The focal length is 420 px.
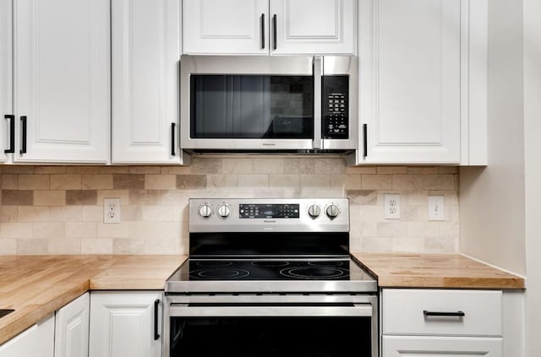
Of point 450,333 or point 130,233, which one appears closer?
point 450,333

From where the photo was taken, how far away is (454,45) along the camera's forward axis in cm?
183

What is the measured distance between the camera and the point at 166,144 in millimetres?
1816

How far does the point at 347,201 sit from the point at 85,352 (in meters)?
1.27

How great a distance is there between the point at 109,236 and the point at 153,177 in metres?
0.37

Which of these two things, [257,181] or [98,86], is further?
[257,181]

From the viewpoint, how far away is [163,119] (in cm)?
181

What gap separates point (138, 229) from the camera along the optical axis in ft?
6.92

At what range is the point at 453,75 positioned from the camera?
183 cm

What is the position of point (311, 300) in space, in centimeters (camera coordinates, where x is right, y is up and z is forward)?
(15, -44, 154)

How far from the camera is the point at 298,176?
6.97 feet

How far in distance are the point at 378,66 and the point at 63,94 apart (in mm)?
1303

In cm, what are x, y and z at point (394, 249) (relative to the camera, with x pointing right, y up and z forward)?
(62, -36, 212)

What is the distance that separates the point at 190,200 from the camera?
202 cm

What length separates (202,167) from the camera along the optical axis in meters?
2.12

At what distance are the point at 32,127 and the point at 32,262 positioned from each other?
26.9 inches

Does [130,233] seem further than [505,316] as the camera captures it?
Yes

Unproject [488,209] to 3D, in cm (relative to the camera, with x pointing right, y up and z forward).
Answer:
(95, -14, 183)

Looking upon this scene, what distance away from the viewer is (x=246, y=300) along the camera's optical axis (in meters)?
1.54

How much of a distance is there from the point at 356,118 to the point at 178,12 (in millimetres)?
894

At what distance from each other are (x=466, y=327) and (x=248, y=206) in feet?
3.44
